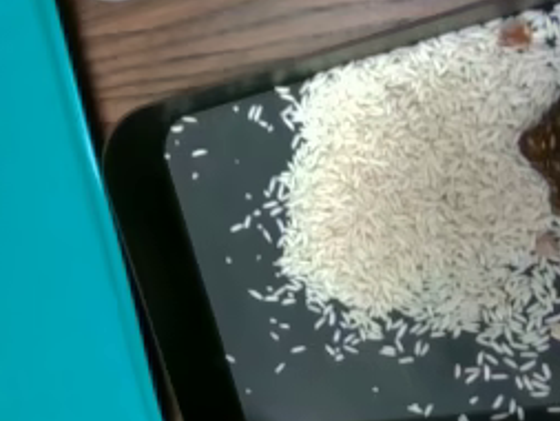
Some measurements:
Of the surface at (180,399) and the surface at (18,406), the lower depth value goes to the surface at (180,399).
The additional distance from the camera to the surface at (80,187), beyond the surface at (454,131), is 42 mm.
The segment joining the surface at (80,187) and the surface at (446,83) has a length of 157 mm.
The surface at (71,162) sits 316 mm from the camera.
